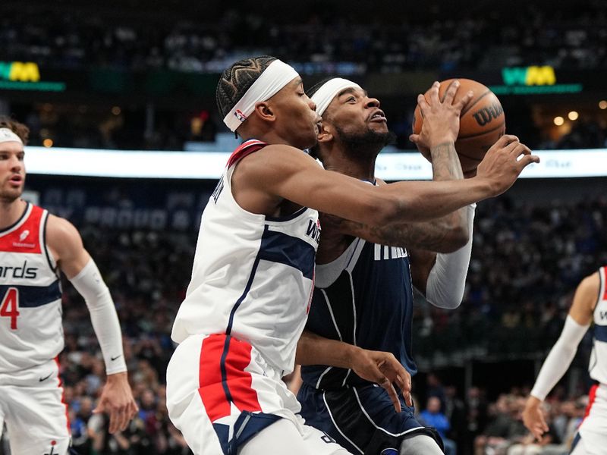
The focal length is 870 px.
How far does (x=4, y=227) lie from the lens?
5.27m

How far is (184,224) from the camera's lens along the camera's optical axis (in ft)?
89.4

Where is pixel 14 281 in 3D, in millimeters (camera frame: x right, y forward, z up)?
(-1720, 5188, -322)

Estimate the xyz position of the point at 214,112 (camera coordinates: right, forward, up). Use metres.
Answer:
(-2.94, 28.78, 3.79)

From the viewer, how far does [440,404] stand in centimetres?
1465

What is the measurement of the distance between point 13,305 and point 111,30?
23584mm

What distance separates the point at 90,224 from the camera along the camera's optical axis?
2628cm

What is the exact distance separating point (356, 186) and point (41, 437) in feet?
10.0

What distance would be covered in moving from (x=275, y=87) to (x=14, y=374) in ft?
9.06

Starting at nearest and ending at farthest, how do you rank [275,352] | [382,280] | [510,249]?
[275,352]
[382,280]
[510,249]

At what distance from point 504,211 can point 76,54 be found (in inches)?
536

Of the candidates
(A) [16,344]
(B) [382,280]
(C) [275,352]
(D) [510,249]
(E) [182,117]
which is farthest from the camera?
(E) [182,117]

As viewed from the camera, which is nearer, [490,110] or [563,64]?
[490,110]

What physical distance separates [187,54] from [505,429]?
1720 cm

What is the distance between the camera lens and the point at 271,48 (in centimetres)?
2734

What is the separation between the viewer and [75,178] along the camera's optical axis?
26.9m

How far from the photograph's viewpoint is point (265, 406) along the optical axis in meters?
3.02

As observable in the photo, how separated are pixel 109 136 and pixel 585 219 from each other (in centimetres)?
1472

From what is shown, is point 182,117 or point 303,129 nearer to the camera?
point 303,129

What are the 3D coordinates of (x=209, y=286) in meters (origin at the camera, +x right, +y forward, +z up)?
(-0.34, 3.17, -0.21)

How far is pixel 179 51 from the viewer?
2644 cm

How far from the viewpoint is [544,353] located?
1869 centimetres
